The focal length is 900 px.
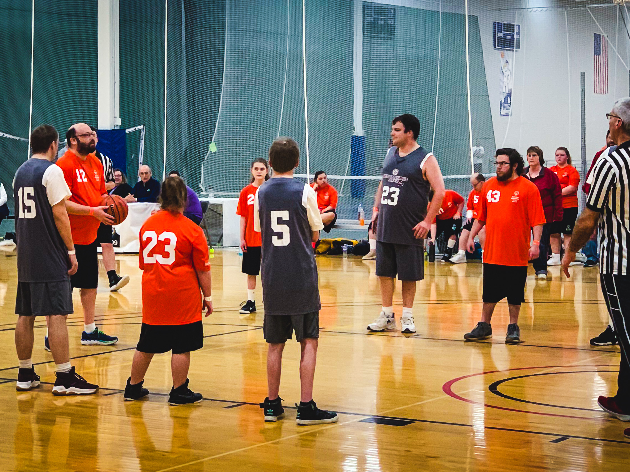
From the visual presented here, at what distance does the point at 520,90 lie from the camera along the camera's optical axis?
17.6 meters

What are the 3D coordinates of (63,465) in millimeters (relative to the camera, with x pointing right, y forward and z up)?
(-1146, 4120, -1048)

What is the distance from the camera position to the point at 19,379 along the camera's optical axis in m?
5.77

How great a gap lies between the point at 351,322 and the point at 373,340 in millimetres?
1109

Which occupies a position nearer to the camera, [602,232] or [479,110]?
[602,232]

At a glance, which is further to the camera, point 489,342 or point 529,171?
point 529,171

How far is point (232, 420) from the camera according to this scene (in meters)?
4.95

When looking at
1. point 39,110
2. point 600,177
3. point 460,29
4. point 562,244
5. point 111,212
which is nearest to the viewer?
point 600,177

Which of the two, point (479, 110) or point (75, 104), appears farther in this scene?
point (75, 104)

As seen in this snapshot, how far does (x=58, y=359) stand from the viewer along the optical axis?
18.5 feet

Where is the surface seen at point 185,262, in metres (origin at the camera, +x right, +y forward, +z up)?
(-0.77, 5.32, -0.15)

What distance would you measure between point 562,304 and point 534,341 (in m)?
2.64

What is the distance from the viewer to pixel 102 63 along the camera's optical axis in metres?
19.8

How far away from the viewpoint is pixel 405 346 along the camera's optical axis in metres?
7.33

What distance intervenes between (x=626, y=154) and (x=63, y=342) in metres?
3.52

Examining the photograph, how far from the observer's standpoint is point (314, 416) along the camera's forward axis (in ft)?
15.9

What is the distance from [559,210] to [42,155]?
30.4 ft

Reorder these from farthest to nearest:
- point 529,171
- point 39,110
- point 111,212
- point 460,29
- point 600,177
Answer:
point 39,110 → point 460,29 → point 529,171 → point 111,212 → point 600,177

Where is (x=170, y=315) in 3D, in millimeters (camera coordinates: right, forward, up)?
(-844, 5268, -467)

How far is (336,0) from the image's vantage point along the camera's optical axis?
65.0 ft

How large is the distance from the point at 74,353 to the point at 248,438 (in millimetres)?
2978

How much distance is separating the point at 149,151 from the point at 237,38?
133 inches

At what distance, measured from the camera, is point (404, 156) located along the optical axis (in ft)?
25.6
